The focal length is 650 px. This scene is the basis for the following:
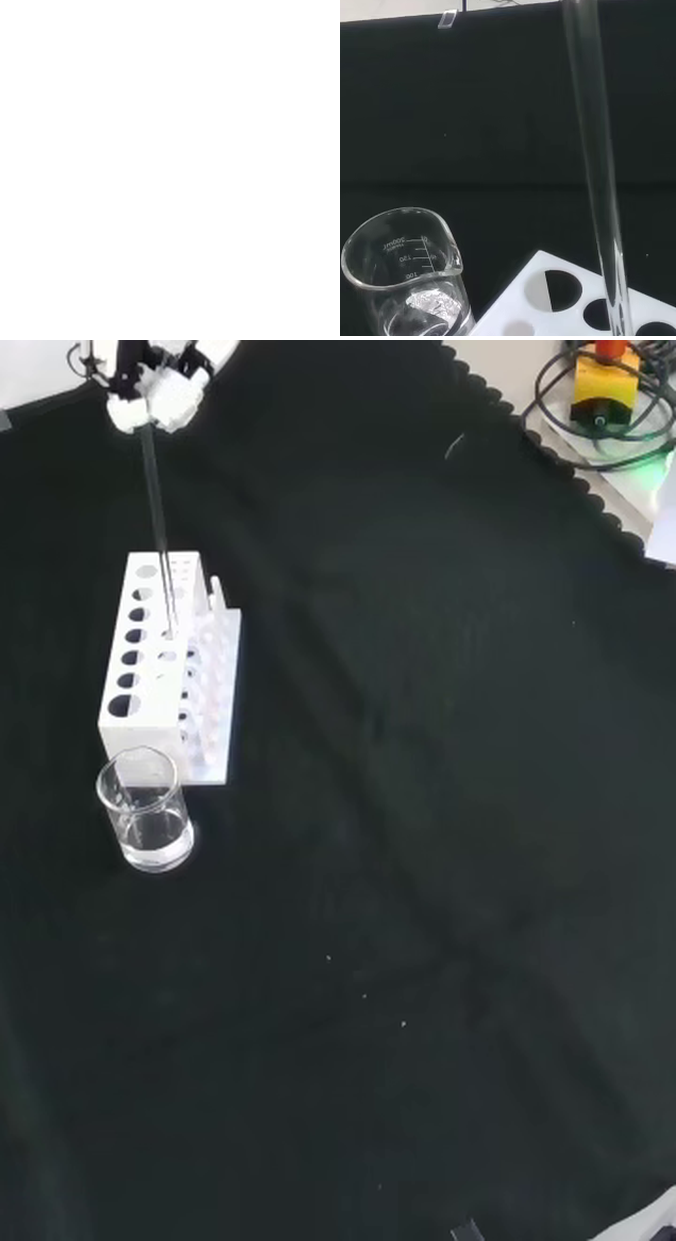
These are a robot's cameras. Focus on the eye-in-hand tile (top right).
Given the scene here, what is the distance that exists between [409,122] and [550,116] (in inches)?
5.77

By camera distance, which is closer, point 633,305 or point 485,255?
point 633,305

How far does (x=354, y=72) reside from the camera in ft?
2.518

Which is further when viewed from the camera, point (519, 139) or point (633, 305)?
point (519, 139)

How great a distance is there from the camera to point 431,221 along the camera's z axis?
40.8 cm

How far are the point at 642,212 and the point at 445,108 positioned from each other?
9.93 inches

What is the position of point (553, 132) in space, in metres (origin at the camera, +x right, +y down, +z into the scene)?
(0.042, -0.033, 0.612)

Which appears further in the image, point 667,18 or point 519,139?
point 667,18

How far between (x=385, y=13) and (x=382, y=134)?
2126mm

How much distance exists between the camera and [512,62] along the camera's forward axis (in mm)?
724

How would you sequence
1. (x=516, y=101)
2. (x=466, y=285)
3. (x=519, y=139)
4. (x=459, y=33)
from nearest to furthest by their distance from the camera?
(x=466, y=285) < (x=519, y=139) < (x=516, y=101) < (x=459, y=33)

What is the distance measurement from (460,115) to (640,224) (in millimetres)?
233

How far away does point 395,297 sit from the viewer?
1.223 ft

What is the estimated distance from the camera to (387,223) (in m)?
0.413

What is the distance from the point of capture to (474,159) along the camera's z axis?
1.967 ft

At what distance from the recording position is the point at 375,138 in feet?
2.135

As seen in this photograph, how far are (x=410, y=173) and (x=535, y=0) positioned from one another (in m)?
2.048

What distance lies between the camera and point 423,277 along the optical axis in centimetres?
36.2

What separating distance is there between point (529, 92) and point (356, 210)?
0.221m

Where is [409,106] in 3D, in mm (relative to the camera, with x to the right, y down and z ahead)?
(-105, -66, 686)

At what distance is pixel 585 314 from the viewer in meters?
0.349

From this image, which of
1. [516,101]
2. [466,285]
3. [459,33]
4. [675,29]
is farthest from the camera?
[459,33]

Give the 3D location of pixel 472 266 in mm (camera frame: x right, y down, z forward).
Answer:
(-27, 75, 497)
